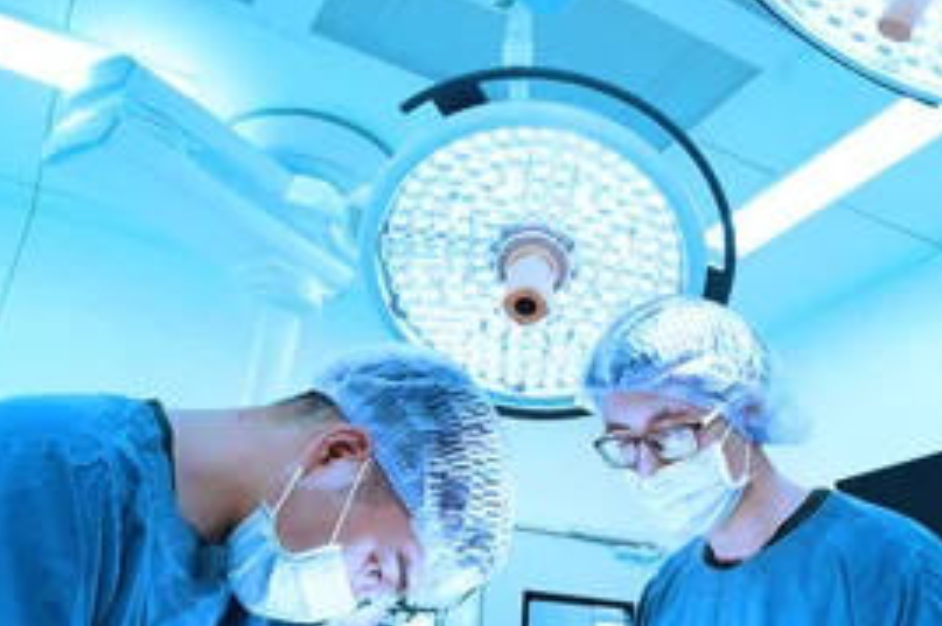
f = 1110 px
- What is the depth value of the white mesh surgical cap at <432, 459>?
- About 1.097 m.
